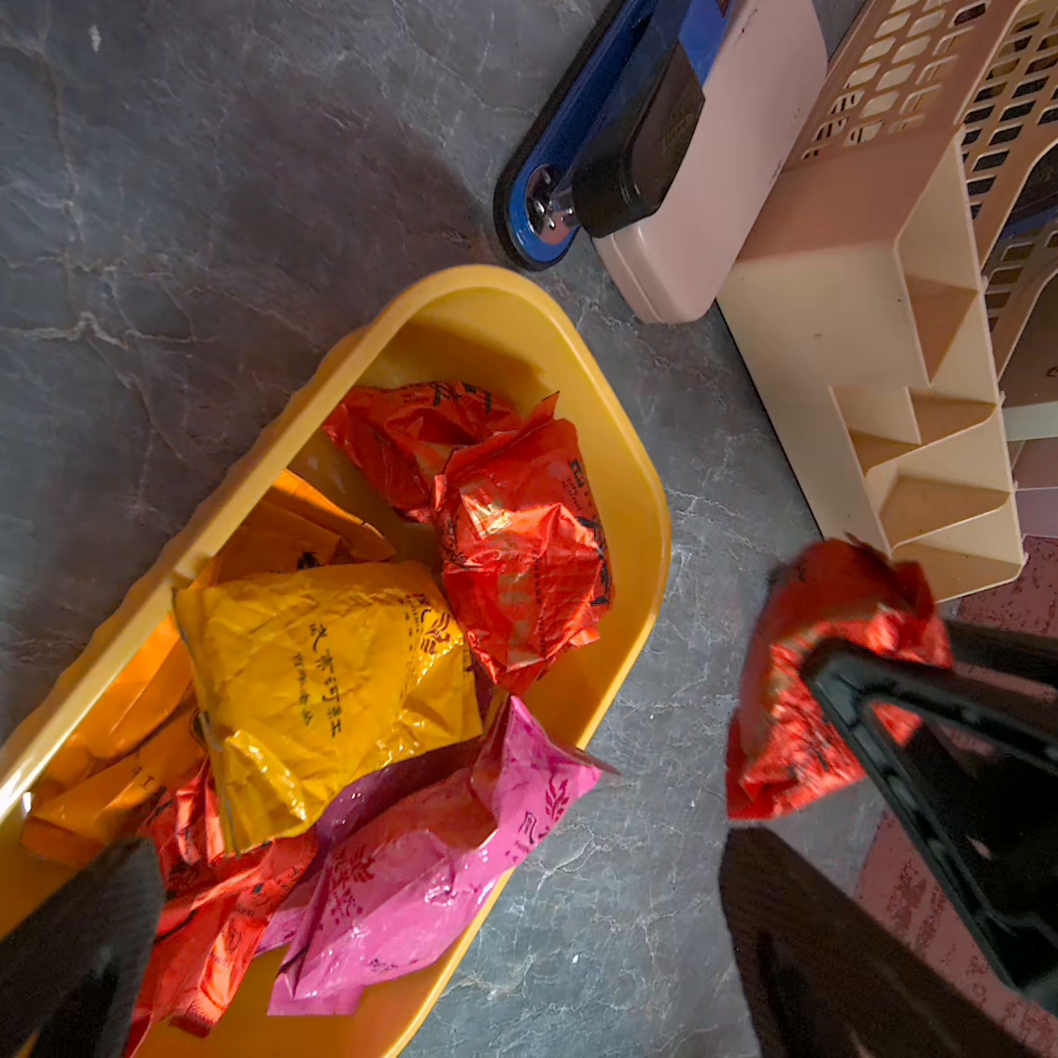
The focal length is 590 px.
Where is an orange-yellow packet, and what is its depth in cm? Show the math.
Pixel: (333, 663)
Edge pixels: (308, 570), (354, 779)
Size in the image = sqrt((354 - 308)**2 + (779 - 570)**2) = 214 px
Physical size ~ 5.2 cm
Depth = focal length * physical size / size in the image = 590 * 5.2 / 214 = 14.3 cm
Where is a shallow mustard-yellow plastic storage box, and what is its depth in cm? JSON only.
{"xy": [474, 324], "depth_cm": 20.4}
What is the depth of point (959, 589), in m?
0.447
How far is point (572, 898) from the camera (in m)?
0.355
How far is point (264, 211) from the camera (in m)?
0.197
